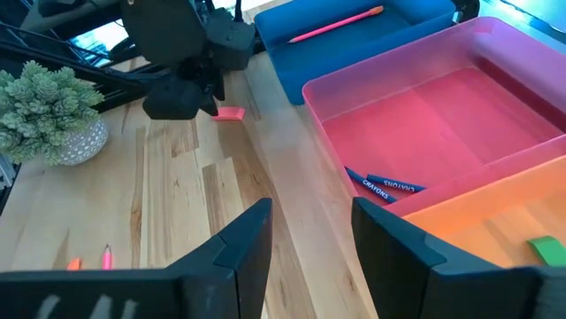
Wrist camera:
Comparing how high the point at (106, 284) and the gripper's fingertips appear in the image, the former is lower.
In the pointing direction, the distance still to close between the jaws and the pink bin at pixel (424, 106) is 0.279 m.
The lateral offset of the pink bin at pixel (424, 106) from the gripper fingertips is 0.168 m right.
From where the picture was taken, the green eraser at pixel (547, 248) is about 0.244 m away.
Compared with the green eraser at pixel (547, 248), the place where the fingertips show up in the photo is higher.
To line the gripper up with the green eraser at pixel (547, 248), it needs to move 0.212 m right.
